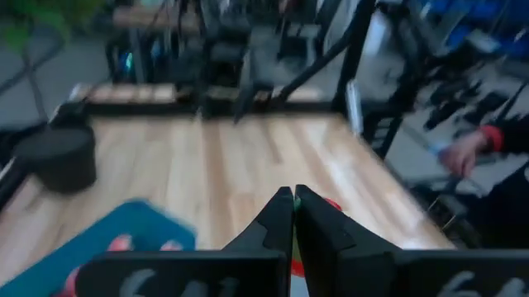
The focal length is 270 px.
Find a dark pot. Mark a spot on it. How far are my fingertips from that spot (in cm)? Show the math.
Where the fingertips would meet: at (292, 197), depth ≈ 11.0 cm
Dark pot: at (55, 153), depth ≈ 40.8 cm
Forward = object depth - fingertip depth = 40.8 - 11.0 = 29.8 cm
Right of the fingertips ≈ -33.6 cm
Down from the fingertips ≈ -1.6 cm
Distance = √(forward² + right² + down²) = √(29.8² + (-33.6)² + (-1.6)²) = 44.9 cm
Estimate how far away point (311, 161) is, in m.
0.635
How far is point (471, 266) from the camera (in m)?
0.035
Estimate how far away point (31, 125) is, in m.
0.454
